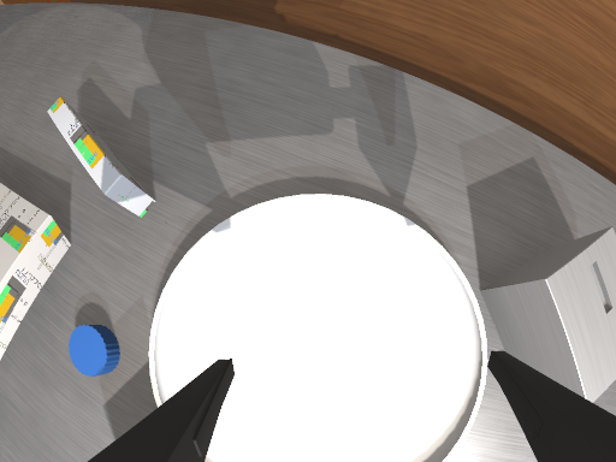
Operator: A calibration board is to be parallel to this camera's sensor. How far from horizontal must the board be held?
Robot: 14 degrees
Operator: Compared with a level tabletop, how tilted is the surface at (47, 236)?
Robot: 90 degrees
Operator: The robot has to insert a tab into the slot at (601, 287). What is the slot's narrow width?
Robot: 7 mm
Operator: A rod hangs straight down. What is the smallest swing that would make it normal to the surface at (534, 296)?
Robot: 90 degrees
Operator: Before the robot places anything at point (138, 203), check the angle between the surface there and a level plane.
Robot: 90 degrees
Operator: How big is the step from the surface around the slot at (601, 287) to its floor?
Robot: 4 mm
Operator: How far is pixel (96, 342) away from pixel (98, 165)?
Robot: 106 mm
